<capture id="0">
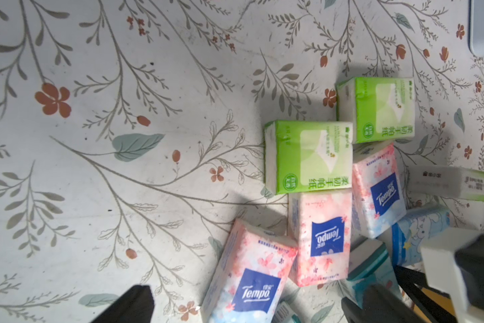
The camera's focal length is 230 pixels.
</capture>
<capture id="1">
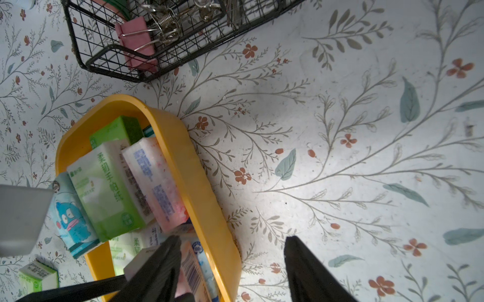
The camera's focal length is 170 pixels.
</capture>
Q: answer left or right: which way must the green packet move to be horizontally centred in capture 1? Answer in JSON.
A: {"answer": "right"}
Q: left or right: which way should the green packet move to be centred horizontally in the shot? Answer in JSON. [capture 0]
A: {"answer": "left"}
